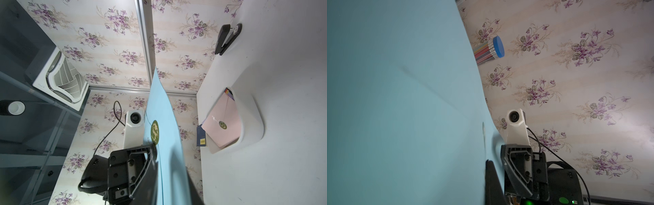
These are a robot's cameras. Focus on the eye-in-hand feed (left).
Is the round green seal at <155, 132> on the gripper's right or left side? Left!
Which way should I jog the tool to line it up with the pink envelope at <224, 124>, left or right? Right, judging by the image.
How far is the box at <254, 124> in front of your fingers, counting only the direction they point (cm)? Around 16.2 cm to go.
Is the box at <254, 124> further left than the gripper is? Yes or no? no
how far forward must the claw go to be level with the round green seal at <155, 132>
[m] Roughly 0.058 m.
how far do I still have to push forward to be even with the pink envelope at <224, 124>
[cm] Roughly 23.8 cm ahead of the tips.
